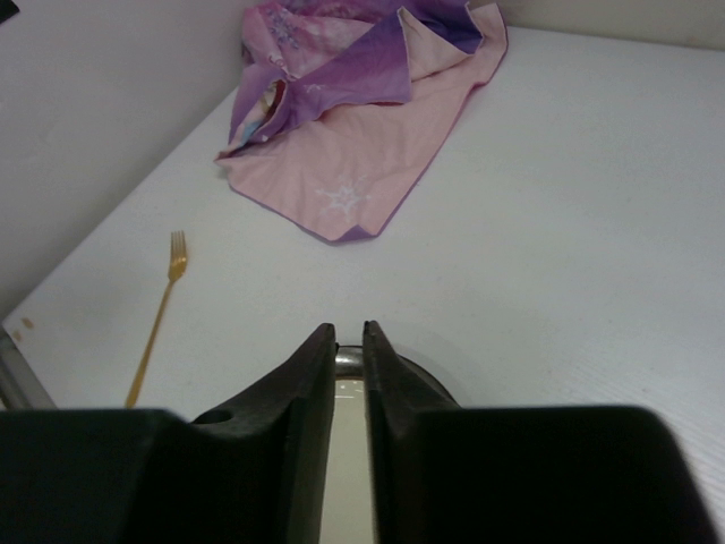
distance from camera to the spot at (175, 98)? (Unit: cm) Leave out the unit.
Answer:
66.7
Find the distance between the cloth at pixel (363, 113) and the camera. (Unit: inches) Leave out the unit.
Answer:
22.0
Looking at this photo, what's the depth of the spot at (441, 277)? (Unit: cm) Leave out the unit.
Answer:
40.4
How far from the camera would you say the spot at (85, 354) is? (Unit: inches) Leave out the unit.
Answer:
20.0
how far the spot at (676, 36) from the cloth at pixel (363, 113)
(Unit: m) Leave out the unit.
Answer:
0.346
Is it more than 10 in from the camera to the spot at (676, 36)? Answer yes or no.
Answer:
yes
